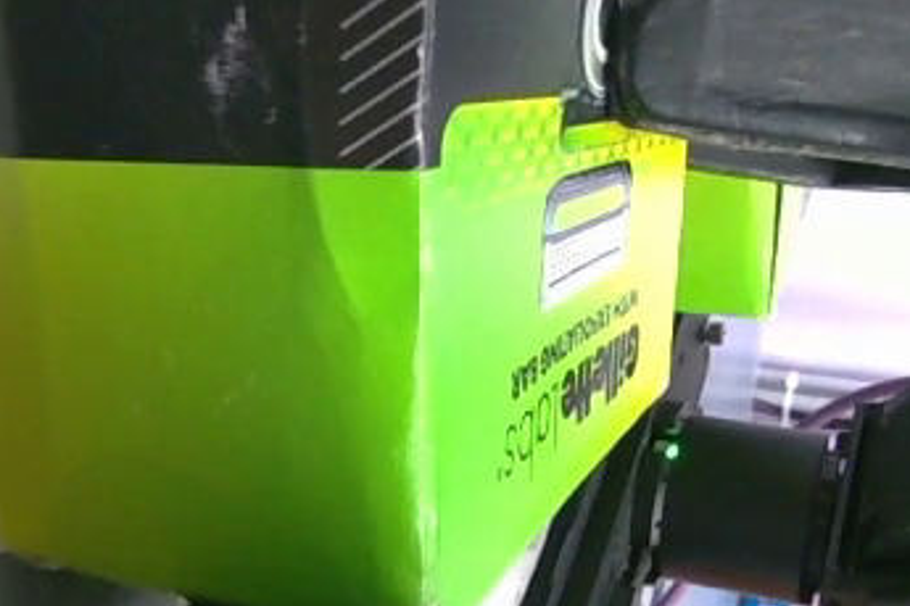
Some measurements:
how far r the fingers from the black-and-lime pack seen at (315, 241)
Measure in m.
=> 0.071m
